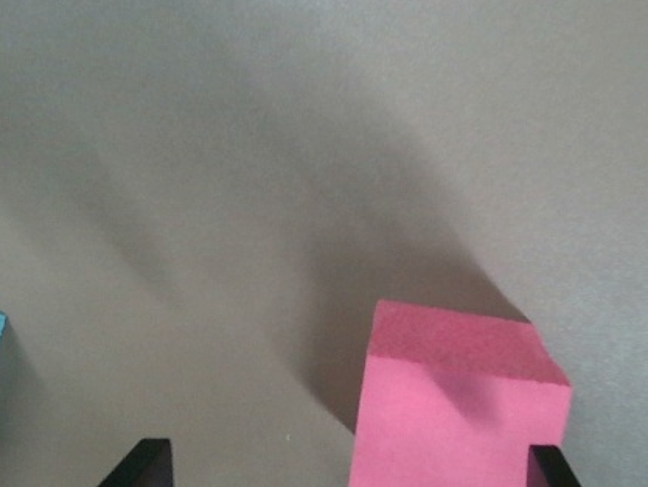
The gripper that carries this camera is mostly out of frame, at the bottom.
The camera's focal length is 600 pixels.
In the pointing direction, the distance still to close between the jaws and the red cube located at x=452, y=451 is 0.4 inches.
